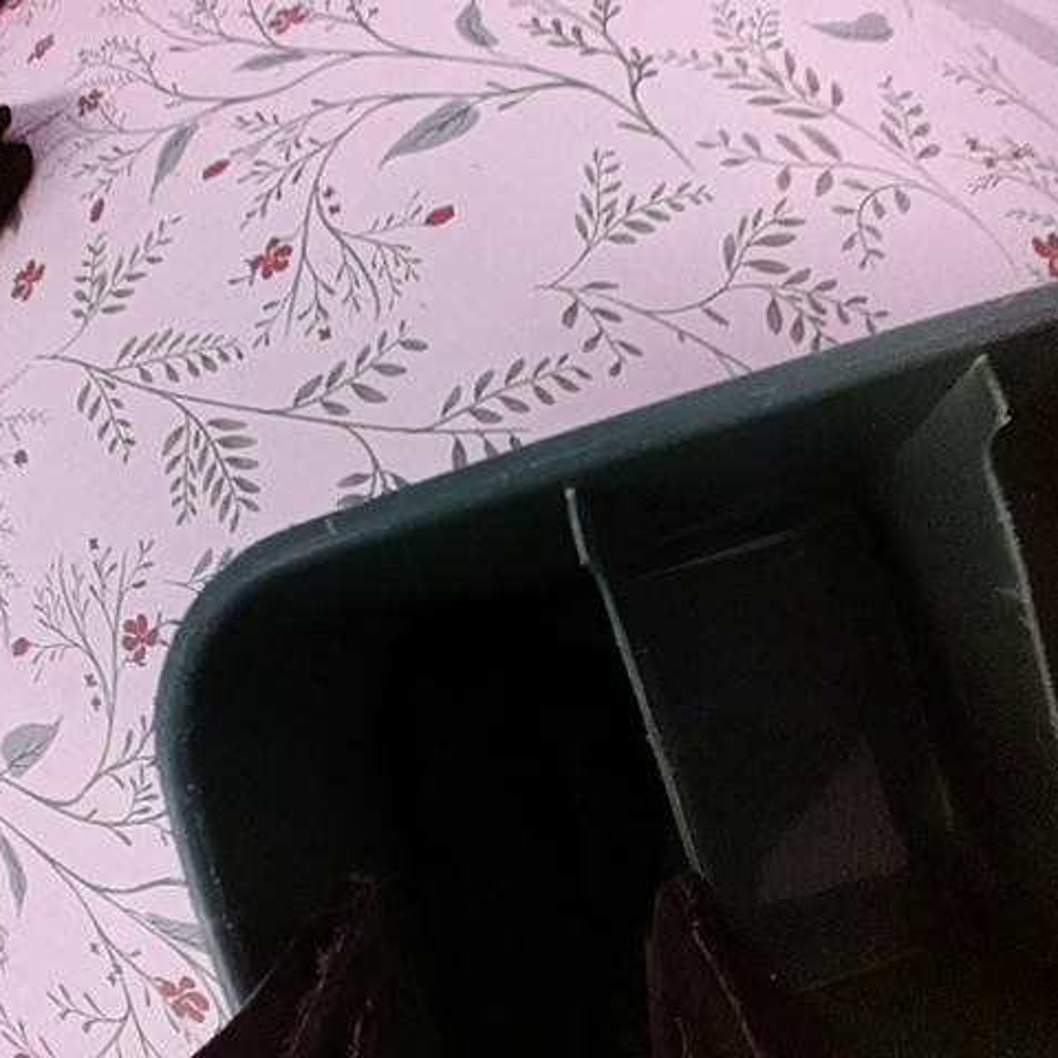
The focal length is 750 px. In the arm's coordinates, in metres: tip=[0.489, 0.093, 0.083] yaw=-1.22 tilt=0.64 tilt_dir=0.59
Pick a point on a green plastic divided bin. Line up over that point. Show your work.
Green plastic divided bin: pixel (836, 633)
Going straight down, the gripper lands at: (566, 817)
Error right in the image ≈ 0.061 m
Error up in the image ≈ 0.037 m
Image right, in the arm's axes = (cos(yaw), sin(yaw)) = (cos(-1.22), sin(-1.22)) = (0.344, -0.939)
Image up, in the arm's axes = (-sin(yaw), cos(yaw)) = (0.939, 0.344)
Move = error right × image right + error up × image up = 0.061 × (0.344, -0.939) + 0.037 × (0.939, 0.344) = (0.056, -0.045) m
Target = tip + move = (0.489, 0.093) + (0.056, -0.045) = (0.545, 0.048) m
Distance to move = √(0.056² + (-0.045)²) = 0.072 m
Lined up before moving (within 0.02 m)? 0.072 ≥ 0.02, so no
